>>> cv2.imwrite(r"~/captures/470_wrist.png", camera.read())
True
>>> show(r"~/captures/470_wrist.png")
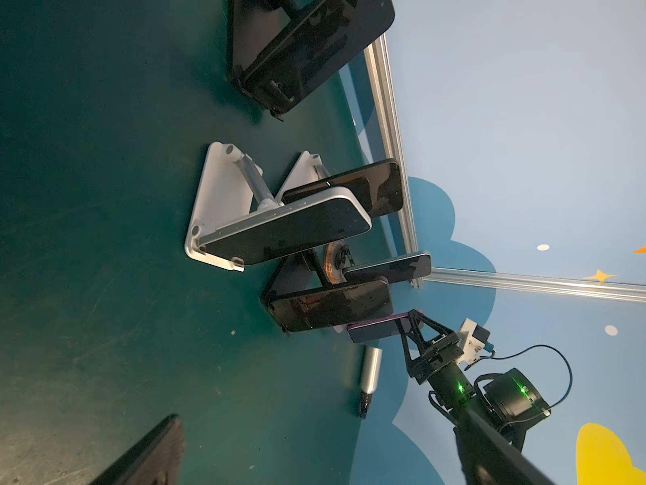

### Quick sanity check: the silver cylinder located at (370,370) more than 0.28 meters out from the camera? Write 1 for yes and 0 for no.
1

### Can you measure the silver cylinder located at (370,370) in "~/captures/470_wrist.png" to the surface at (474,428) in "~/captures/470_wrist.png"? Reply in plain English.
roughly 0.692 meters

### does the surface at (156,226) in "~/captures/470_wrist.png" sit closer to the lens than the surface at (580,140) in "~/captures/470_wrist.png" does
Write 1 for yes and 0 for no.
1

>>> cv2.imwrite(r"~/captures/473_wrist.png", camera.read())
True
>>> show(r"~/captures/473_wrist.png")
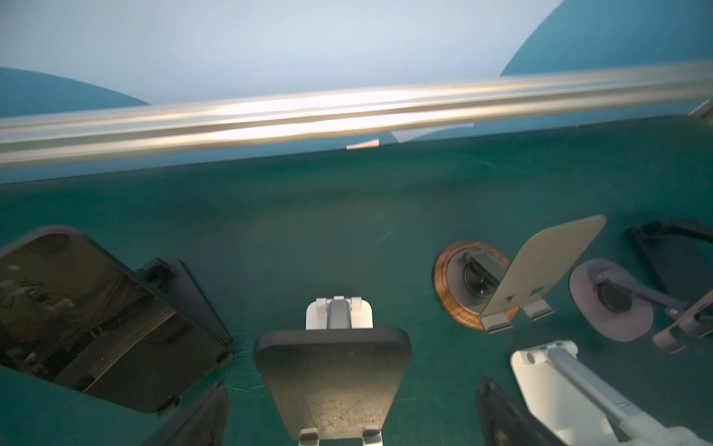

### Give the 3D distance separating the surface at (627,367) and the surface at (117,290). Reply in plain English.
Straight line: 0.426 meters.

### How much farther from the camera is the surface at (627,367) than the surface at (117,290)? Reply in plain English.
Just about 0.103 meters.

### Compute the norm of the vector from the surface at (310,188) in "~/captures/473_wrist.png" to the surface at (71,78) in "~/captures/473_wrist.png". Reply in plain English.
Approximately 0.238 meters.

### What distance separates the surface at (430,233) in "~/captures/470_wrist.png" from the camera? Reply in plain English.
It's 0.830 meters away.

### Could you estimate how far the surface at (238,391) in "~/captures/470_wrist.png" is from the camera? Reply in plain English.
I'd estimate 0.314 meters.

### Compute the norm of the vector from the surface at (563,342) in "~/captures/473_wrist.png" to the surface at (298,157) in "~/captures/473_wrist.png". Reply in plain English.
Just about 0.358 meters.

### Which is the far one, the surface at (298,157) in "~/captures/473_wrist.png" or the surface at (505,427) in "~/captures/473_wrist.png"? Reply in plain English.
the surface at (298,157) in "~/captures/473_wrist.png"

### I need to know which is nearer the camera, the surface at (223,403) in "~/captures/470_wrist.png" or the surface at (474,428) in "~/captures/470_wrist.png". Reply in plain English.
The surface at (474,428) in "~/captures/470_wrist.png", it seems.

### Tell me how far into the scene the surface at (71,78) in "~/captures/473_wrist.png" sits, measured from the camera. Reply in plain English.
About 0.232 meters from the camera.

